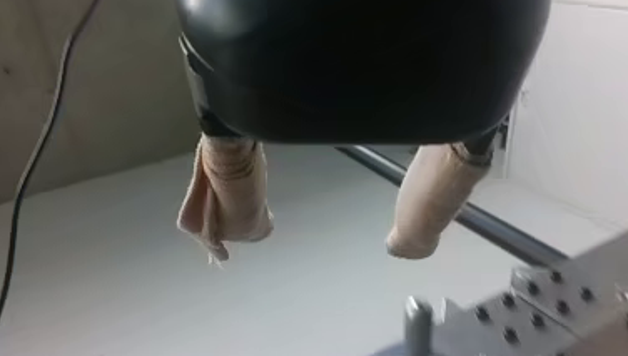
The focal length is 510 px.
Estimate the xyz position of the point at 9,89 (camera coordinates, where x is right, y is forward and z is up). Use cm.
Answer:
(-117.9, 196.5, 34.2)

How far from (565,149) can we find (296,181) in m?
1.028

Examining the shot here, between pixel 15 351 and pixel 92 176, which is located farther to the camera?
pixel 92 176

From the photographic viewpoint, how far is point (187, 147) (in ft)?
8.232

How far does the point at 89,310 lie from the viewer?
149.4cm

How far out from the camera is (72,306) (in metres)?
1.509

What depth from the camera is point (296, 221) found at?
188.3 centimetres

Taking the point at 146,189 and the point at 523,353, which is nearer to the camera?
the point at 523,353

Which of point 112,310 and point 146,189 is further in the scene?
point 146,189

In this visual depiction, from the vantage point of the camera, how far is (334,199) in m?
2.013

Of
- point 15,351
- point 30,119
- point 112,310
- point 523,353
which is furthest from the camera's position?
point 30,119

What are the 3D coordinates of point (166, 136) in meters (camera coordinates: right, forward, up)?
(-0.707, 2.426, 0.199)

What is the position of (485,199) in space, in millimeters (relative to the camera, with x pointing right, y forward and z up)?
(627, 1870, -80)

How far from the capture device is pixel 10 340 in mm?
1395

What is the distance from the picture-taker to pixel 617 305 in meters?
0.422

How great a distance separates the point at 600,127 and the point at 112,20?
1.851 metres

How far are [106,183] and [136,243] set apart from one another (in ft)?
1.923

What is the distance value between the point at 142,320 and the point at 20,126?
1.095 metres

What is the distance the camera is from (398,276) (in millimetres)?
1564

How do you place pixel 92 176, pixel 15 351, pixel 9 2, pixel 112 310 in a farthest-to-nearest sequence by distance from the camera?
pixel 92 176, pixel 9 2, pixel 112 310, pixel 15 351

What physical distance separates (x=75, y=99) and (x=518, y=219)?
1.795m

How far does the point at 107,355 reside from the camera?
52.21 inches

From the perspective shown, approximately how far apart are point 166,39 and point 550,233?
173.2 centimetres
